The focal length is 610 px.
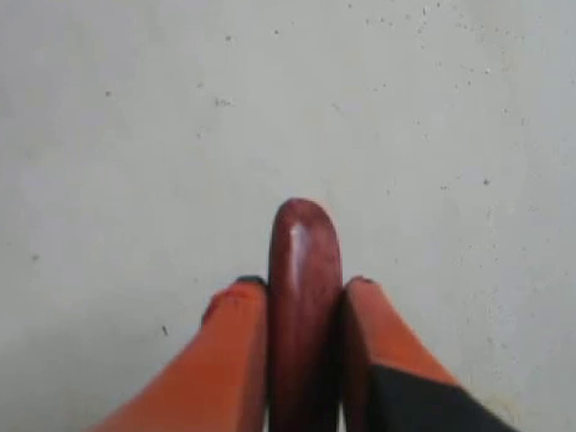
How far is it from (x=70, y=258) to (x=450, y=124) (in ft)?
0.729

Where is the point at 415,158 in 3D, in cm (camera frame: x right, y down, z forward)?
(6.6, -3.0, 31.6)

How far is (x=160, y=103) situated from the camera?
213mm

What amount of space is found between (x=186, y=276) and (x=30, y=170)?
67 mm

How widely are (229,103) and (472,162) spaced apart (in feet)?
0.586

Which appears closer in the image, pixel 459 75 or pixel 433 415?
pixel 433 415

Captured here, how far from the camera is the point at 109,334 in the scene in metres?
0.207

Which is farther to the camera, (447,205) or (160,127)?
(447,205)

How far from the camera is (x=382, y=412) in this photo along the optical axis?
7.6 centimetres

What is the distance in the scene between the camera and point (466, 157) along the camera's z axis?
0.350 metres

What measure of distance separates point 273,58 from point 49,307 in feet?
0.413

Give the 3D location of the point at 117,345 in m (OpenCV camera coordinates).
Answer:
(-0.056, 0.042, 0.209)

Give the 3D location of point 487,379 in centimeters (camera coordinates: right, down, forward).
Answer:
(11.9, 9.7, 37.5)

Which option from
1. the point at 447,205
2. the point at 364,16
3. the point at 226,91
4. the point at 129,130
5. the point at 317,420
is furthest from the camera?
the point at 447,205

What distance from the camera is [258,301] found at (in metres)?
0.105

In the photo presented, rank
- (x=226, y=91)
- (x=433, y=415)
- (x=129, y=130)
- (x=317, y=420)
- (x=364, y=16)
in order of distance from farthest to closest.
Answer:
(x=364, y=16)
(x=226, y=91)
(x=129, y=130)
(x=317, y=420)
(x=433, y=415)

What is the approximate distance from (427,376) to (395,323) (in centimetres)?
1.5

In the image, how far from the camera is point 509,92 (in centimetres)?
38.1

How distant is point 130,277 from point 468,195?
0.707ft

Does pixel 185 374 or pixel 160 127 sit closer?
pixel 185 374

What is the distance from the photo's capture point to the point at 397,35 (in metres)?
0.301

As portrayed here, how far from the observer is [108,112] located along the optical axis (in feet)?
0.656

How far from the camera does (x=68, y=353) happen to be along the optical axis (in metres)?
0.198
